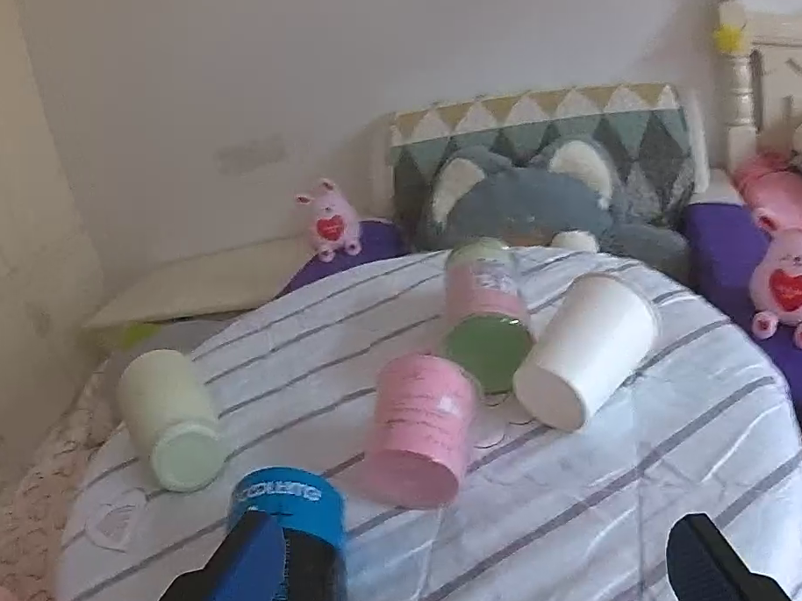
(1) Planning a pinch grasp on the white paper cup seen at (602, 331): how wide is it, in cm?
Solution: About 5.8 cm
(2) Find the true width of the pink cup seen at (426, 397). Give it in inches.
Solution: About 2.1 in
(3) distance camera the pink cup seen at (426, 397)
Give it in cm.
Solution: About 29.7 cm
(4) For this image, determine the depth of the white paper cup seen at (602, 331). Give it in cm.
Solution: About 32.2 cm
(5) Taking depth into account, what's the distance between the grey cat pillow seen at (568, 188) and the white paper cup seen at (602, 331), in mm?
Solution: About 740 mm
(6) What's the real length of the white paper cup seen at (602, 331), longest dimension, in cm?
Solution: About 10.4 cm
